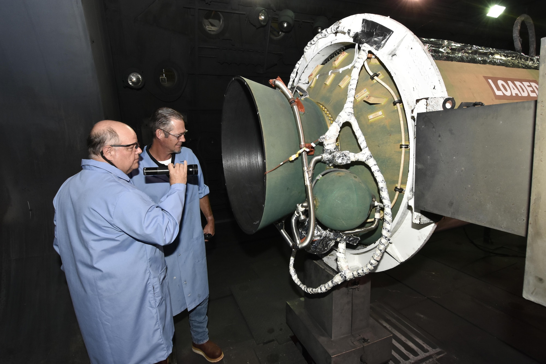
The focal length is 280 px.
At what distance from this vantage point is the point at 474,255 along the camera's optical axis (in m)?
3.37

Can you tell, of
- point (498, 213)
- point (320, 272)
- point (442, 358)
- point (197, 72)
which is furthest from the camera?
point (197, 72)

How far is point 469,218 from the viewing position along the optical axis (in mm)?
861

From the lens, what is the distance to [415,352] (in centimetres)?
201

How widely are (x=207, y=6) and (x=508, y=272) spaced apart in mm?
4259

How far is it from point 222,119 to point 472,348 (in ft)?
7.87

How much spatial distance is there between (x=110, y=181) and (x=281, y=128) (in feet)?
2.74

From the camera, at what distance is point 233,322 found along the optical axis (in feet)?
7.68

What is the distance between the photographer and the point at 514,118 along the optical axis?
0.71 metres

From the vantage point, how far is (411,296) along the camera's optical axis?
262 centimetres

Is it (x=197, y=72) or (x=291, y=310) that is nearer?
(x=291, y=310)

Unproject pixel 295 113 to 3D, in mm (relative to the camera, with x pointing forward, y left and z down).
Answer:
(1200, -97, -299)

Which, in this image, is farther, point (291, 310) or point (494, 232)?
point (494, 232)

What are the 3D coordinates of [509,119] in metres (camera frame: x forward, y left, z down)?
(0.73, -0.62, -0.17)

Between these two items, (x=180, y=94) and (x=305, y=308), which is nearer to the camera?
(x=305, y=308)

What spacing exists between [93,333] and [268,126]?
1.34 m

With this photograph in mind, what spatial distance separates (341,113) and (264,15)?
239 centimetres

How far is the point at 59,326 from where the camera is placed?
6.68 feet

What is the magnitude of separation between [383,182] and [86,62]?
87.4 inches

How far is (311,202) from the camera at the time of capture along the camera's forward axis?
1.11 m

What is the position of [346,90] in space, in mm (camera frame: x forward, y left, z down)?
(1362, -363, -450)

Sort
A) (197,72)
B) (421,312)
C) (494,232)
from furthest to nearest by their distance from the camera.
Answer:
(494,232) → (197,72) → (421,312)

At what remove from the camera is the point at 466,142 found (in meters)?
0.84
